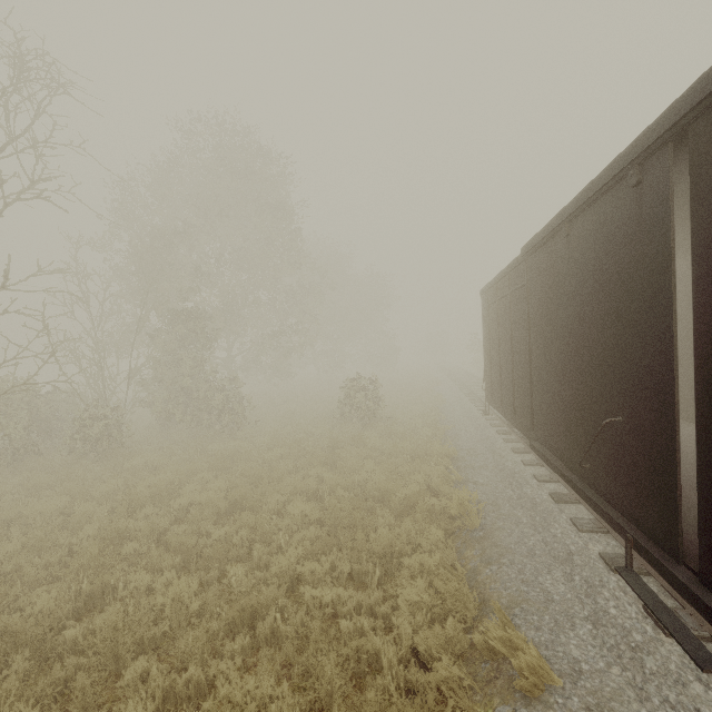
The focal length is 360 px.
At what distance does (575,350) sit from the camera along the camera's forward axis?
466 centimetres

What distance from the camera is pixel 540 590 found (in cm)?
466

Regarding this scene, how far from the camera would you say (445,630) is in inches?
169

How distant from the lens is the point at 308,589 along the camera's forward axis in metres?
4.96

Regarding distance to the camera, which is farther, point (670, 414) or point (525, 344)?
point (525, 344)

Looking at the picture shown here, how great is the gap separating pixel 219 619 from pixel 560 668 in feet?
13.3

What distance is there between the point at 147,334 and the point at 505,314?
14.8m

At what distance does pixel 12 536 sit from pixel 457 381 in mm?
25387

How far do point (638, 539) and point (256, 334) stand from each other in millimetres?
26047

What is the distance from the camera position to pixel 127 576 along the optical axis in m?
5.92

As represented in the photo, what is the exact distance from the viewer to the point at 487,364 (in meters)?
11.2

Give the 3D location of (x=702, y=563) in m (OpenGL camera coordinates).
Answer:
(2.57, -1.54, -2.64)

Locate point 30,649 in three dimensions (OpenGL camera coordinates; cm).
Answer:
(-396, -356, -433)

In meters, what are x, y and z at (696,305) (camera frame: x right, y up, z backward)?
(2.47, 0.37, -2.58)

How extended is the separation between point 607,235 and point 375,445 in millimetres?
9794

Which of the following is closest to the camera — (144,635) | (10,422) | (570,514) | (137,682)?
(137,682)

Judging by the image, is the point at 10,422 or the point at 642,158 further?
the point at 10,422

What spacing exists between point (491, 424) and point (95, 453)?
1406 centimetres

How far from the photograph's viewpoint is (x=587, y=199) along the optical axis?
3887mm

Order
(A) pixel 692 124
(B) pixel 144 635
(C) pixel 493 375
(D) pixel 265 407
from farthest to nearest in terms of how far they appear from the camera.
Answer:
1. (D) pixel 265 407
2. (C) pixel 493 375
3. (B) pixel 144 635
4. (A) pixel 692 124

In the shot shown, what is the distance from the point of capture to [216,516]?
792 cm

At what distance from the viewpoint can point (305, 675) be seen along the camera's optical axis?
160 inches

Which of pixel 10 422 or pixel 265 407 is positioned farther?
pixel 265 407
